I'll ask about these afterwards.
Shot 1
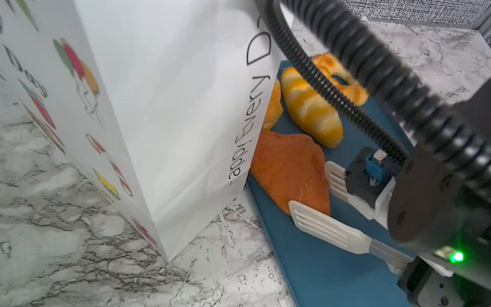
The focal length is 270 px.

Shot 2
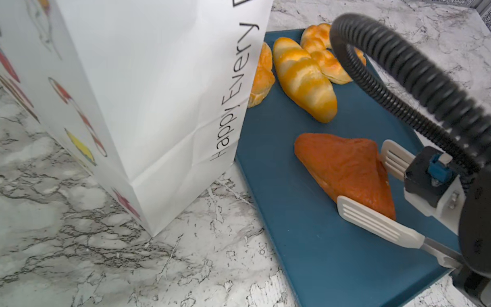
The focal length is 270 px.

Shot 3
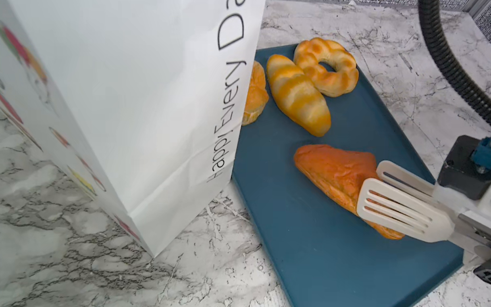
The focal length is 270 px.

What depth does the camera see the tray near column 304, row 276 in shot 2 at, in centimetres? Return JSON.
{"value_cm": 26}
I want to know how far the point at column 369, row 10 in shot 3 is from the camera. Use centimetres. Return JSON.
{"value_cm": 56}
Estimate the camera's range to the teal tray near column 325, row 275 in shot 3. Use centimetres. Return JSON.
{"value_cm": 28}
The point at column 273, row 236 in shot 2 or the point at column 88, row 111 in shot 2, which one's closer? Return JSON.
{"value": "point at column 88, row 111 in shot 2"}
